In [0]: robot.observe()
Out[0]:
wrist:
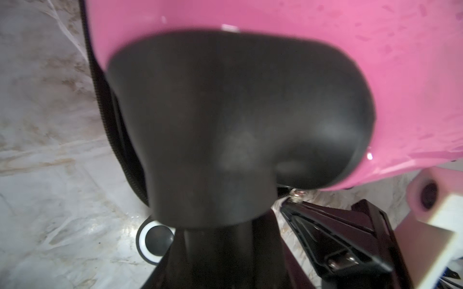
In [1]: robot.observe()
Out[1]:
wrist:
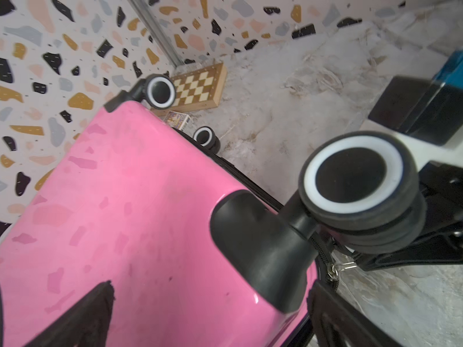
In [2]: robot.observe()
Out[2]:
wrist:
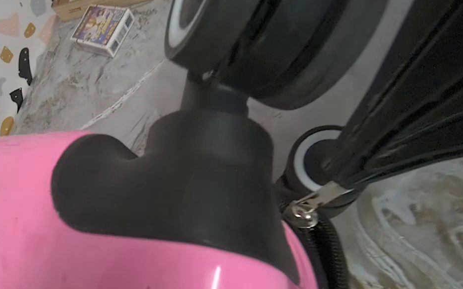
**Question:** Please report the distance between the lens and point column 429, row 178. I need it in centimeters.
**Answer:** approx. 29.1cm

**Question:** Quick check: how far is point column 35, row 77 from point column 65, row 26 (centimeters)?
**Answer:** approx. 9.4cm

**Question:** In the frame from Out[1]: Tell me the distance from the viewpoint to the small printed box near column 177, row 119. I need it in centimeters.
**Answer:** approx. 55.1cm

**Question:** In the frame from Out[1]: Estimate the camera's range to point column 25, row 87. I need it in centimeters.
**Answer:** approx. 38.8cm

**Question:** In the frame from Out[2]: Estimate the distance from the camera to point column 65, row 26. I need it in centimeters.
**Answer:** approx. 54.3cm

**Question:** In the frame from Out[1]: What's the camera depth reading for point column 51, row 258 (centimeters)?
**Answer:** approx. 21.0cm

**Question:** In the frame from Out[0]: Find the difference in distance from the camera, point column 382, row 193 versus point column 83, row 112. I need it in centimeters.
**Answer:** approx. 23.7cm

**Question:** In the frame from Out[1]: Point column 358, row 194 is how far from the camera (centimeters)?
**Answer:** approx. 11.6cm

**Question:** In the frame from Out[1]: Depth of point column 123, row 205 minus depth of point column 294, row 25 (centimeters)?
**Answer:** approx. -34.6cm

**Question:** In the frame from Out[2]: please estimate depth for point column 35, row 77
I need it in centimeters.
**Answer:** approx. 51.6cm

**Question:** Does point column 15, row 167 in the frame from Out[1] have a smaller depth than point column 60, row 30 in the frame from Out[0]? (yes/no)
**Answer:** no

